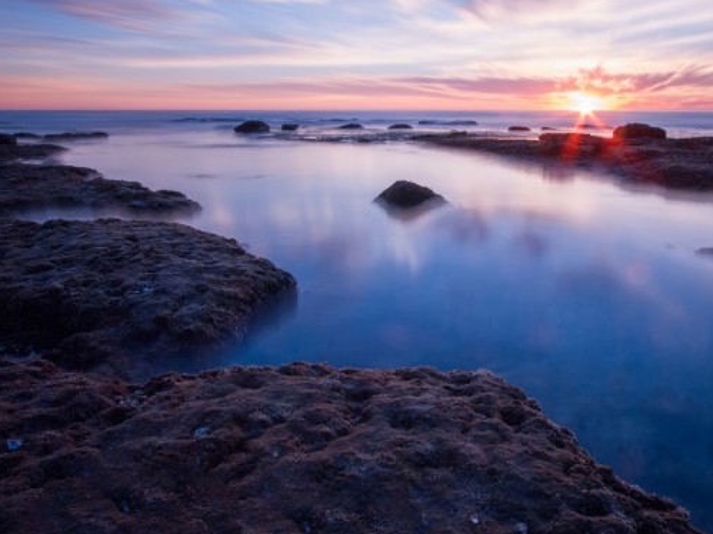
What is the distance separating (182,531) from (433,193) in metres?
14.2

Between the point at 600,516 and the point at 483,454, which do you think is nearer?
the point at 600,516

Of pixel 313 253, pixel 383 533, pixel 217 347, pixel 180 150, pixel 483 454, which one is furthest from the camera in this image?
pixel 180 150

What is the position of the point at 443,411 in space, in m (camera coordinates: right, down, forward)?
(0.73, 1.17, 4.26)

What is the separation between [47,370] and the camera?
5.39 meters

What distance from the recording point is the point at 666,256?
32.8 feet

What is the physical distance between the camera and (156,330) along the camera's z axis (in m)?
6.52

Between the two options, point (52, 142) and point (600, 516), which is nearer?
point (600, 516)

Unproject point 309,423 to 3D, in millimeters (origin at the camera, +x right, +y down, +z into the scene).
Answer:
(-332, 1200, 4201)

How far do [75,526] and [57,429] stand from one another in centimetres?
125

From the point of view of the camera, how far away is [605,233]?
12018mm

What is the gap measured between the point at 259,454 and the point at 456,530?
1480 millimetres

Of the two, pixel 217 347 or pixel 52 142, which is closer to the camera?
pixel 217 347

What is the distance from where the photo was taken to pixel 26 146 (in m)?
32.4

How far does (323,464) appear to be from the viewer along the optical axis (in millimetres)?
3655

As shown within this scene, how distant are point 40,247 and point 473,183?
14.9 meters

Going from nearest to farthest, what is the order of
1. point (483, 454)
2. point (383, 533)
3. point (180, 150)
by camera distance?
1. point (383, 533)
2. point (483, 454)
3. point (180, 150)

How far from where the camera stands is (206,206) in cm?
1684

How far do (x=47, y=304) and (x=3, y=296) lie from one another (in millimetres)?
716

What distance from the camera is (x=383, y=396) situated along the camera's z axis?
15.1ft

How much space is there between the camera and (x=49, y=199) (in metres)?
16.0

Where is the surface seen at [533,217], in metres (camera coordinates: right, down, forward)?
(4.98, -1.38, 14.07)

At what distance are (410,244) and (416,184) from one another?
5060 millimetres
